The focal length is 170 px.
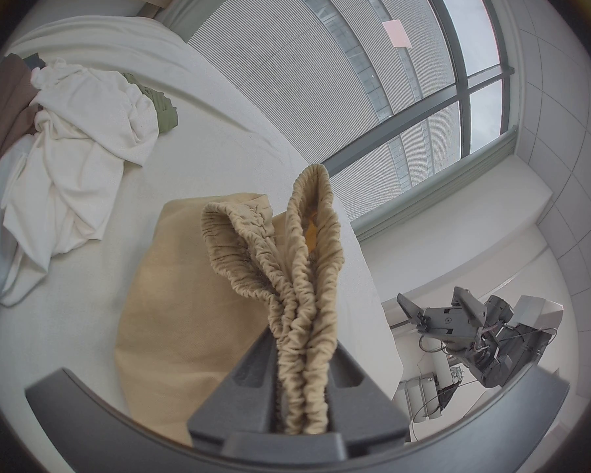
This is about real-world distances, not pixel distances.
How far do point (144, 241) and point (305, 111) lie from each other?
1259 mm

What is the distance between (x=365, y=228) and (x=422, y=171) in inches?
33.78

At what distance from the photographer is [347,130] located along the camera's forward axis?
1.18 metres

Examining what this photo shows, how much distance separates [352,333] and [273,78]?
1.34 metres

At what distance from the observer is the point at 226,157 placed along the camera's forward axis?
1.102ft

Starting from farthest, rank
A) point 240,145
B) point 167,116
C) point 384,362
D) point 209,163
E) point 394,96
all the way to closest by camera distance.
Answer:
point 394,96, point 384,362, point 240,145, point 209,163, point 167,116

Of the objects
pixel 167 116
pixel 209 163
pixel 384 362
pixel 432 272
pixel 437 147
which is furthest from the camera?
pixel 432 272

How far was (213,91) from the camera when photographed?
413 mm

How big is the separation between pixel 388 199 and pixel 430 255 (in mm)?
791

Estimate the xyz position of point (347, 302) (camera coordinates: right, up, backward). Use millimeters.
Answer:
(160, -204, -492)

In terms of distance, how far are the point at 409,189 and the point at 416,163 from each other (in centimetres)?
26.8

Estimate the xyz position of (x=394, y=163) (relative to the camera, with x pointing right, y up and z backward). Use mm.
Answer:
(904, 658, -1343)

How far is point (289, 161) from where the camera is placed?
0.76 metres

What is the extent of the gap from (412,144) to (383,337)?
1.51 metres

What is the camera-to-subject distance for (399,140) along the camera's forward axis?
1.16 m

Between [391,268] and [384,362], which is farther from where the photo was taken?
[391,268]

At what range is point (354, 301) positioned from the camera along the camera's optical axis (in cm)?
55.1

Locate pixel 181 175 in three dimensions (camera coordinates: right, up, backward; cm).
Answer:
(-17.1, 9.2, -21.6)

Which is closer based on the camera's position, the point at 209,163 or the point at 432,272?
the point at 209,163

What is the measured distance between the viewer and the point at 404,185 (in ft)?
5.10

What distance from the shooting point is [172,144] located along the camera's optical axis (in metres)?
0.22

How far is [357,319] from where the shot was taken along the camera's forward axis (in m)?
0.50

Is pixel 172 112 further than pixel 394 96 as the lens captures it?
No
